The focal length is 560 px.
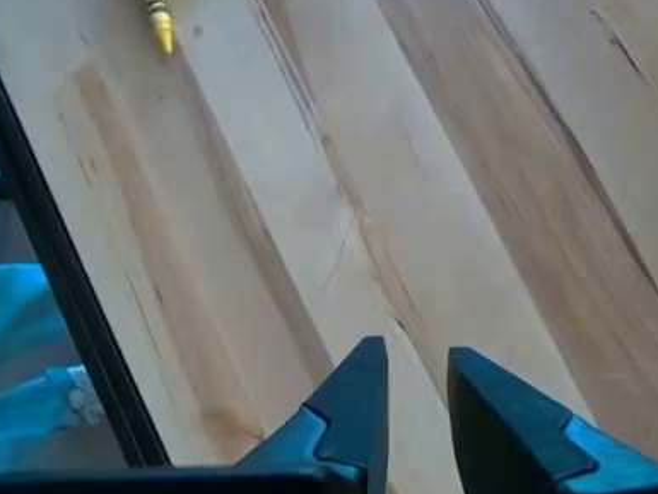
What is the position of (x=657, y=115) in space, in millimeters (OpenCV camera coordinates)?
(126, -51, 203)

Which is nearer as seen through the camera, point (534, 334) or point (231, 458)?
point (534, 334)

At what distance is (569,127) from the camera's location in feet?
0.700

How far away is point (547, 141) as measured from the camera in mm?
216

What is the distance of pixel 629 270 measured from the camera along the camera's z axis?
20.5 cm

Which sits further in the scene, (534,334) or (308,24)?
(308,24)

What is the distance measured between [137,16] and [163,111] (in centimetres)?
4.9

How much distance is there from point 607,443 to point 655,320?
0.165 metres

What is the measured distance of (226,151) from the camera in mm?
260

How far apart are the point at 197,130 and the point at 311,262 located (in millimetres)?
83

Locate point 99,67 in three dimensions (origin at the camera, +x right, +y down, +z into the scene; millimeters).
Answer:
(-110, -87, 282)

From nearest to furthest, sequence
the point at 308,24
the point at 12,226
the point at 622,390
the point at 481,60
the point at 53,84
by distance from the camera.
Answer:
1. the point at 622,390
2. the point at 481,60
3. the point at 308,24
4. the point at 53,84
5. the point at 12,226

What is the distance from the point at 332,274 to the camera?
0.243 metres

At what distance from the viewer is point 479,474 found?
0.082 m

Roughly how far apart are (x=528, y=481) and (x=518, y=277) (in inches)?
6.46

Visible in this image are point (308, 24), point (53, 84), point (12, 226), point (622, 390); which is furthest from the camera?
point (12, 226)

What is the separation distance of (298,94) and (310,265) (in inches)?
2.98

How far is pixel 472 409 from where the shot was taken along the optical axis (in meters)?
0.085

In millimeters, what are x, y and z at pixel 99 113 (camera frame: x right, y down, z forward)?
(-110, -64, 281)

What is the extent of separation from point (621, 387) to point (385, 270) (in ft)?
0.344

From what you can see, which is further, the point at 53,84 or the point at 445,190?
the point at 53,84

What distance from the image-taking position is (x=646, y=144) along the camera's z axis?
204 millimetres

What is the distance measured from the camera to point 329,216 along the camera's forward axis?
9.59 inches
